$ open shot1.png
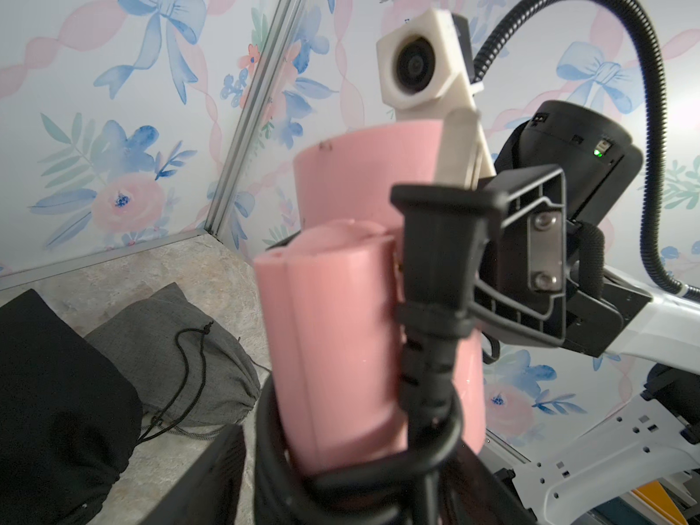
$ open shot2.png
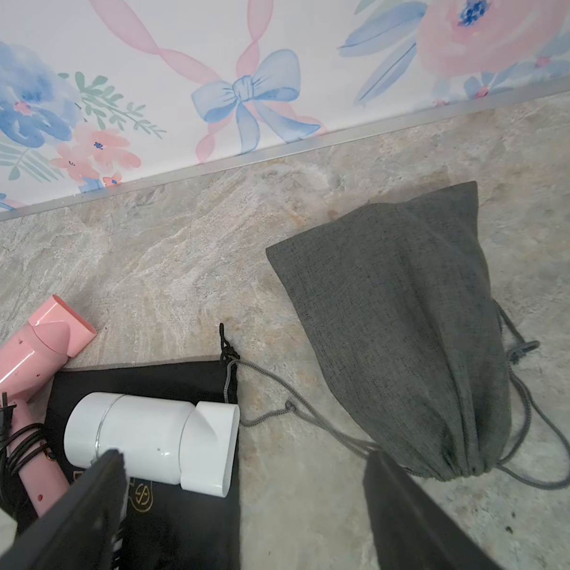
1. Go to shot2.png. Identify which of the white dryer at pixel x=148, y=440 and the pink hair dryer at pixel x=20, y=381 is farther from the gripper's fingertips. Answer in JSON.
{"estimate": "pink hair dryer"}
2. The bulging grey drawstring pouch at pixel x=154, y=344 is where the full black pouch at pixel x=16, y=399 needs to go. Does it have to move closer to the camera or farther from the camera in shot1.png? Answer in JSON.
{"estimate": "farther"}
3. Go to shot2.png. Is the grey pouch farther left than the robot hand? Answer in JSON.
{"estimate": false}
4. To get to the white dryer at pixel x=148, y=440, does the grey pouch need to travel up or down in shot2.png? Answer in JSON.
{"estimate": "down"}
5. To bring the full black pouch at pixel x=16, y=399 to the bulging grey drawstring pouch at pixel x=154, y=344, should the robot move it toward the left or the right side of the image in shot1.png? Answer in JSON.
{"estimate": "right"}
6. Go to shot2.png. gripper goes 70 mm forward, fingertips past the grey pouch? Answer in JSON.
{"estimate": false}
